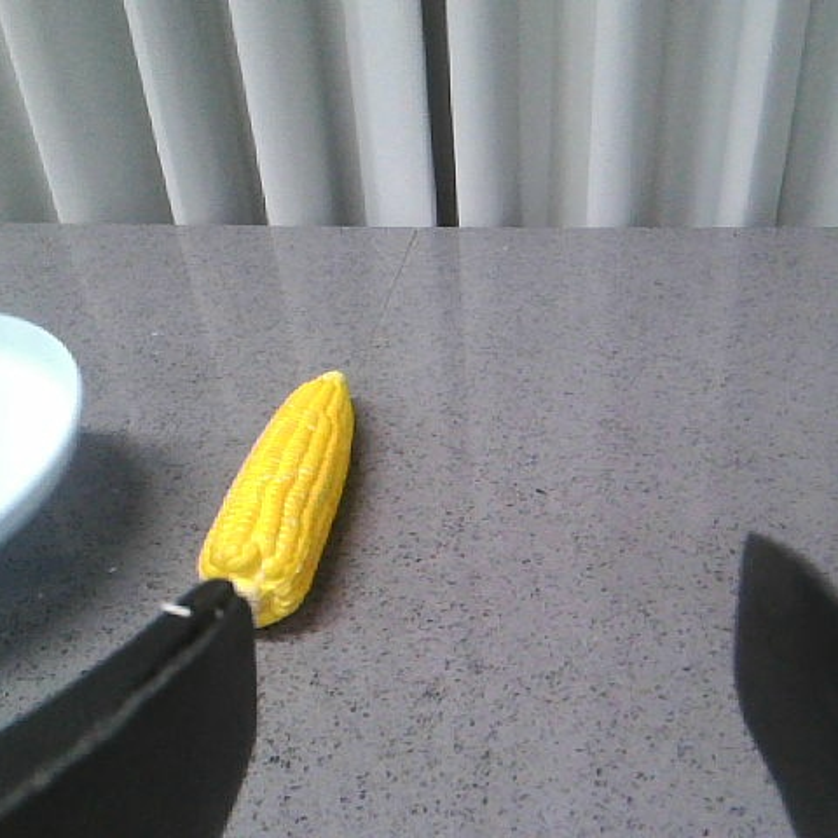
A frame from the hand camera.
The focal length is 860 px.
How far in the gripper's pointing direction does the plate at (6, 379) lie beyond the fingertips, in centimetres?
34.5 cm
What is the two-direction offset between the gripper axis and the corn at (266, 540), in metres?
left by 0.094 m, down by 0.109 m
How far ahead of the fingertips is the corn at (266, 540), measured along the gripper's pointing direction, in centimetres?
21.4 cm
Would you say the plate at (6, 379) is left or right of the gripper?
left
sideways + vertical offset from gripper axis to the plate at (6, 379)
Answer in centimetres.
left by 26.5 cm, down by 8.5 cm
